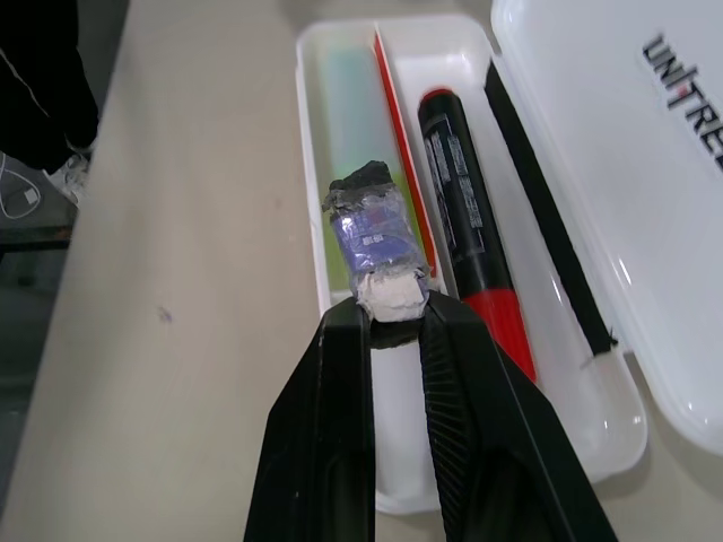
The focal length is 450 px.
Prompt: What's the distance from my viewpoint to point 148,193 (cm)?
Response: 18.2 centimetres

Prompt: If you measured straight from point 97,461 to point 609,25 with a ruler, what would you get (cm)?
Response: 22.3 centimetres

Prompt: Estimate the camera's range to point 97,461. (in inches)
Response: 5.3 inches

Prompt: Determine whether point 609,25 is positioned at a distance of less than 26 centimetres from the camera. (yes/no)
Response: yes

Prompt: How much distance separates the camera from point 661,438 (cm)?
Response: 13.7 centimetres

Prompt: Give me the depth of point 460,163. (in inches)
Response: 6.4 inches

